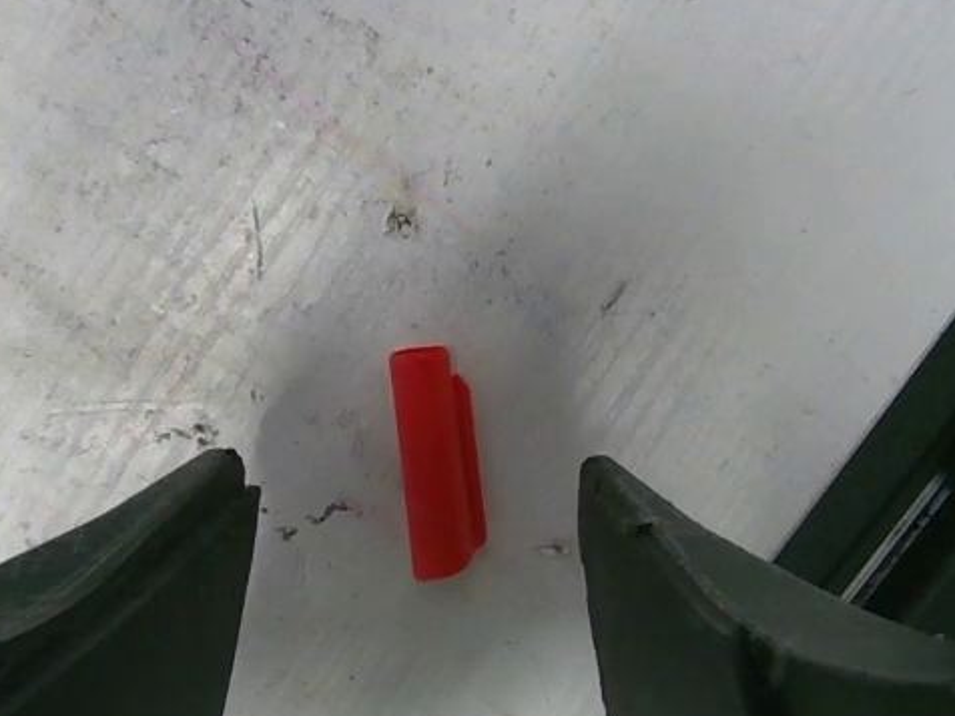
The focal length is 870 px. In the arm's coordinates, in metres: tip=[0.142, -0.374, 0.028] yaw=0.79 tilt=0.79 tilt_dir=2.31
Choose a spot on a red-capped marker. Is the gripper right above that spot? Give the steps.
Red-capped marker: pixel (428, 390)
Going straight down, the gripper lands at: (408, 458)
Offset right in the picture: about 0.004 m
Offset up in the picture: about 0.013 m
Picture right, in the arm's axes = (cos(yaw), sin(yaw)) = (cos(0.79), sin(0.79)) = (0.704, 0.710)
Picture up, in the arm's axes = (-sin(yaw), cos(yaw)) = (-0.710, 0.704)
Move = offset right * picture right + offset up * picture up = 0.004 * (0.704, 0.710) + 0.013 * (-0.710, 0.704) = (-0.006, 0.012) m
New position = tip + move = (0.142, -0.374) + (-0.006, 0.012) = (0.136, -0.362) m
Length of the move = sqrt((-0.006)^2 + 0.012^2) = 0.013 m
Lined up (within 0.02 m)? 0.013 < 0.02, so yes
